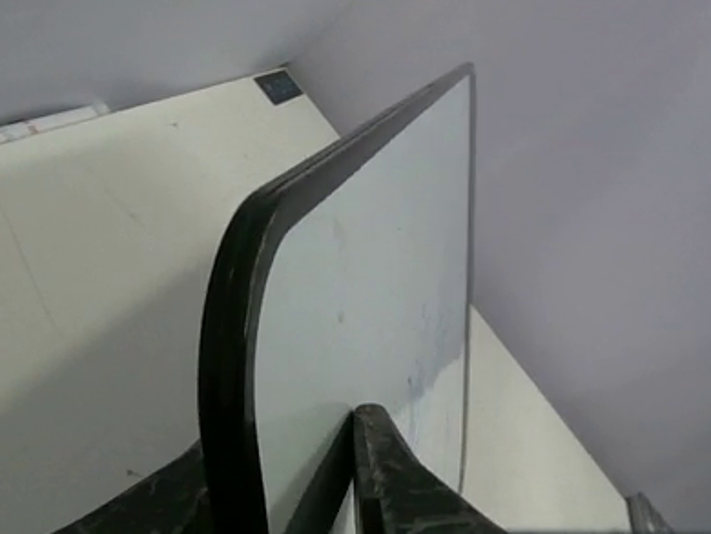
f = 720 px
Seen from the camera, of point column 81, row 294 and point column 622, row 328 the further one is point column 622, row 328.
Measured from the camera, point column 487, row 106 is 85.1 cm away.
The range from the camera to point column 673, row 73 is 79.7 cm.
